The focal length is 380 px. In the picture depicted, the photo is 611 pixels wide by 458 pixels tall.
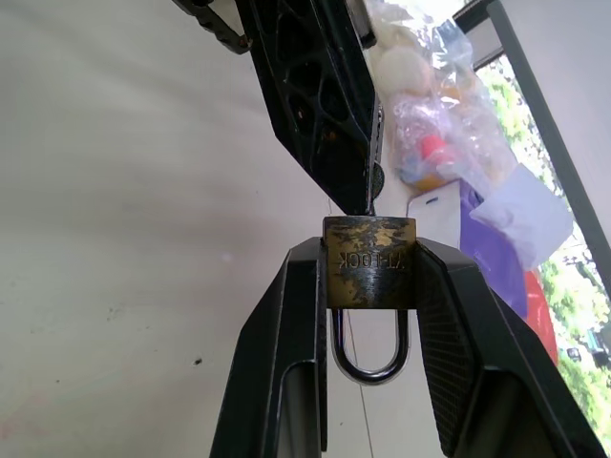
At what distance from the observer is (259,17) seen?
0.100 metres

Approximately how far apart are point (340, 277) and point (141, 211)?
0.145 m

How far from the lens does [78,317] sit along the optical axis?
0.162 m

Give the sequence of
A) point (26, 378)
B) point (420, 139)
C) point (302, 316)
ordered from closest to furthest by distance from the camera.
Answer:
point (302, 316)
point (26, 378)
point (420, 139)

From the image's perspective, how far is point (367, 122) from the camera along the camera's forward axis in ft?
0.326

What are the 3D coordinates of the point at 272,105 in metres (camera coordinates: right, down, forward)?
(-0.008, -0.034, 0.105)

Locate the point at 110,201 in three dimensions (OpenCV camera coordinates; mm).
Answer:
(-98, -14, 193)

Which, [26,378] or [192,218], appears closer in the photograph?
[26,378]

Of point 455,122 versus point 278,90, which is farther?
point 455,122

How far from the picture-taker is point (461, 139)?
1.458 ft

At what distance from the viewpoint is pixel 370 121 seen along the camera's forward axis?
100mm

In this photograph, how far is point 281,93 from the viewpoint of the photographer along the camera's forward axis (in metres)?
0.102

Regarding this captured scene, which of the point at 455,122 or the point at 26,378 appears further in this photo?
the point at 455,122

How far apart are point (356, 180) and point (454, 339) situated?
56 mm

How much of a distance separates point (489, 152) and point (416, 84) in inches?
4.87

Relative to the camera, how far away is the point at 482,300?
67 millimetres

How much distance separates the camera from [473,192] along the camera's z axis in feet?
1.292

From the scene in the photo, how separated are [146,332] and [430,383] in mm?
142

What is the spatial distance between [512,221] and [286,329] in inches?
15.88

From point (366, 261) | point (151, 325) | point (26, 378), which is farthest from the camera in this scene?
point (151, 325)

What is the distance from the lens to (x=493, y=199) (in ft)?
1.288

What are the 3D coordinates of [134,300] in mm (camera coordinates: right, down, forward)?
(-80, 35, 181)

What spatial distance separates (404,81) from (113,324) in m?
0.445
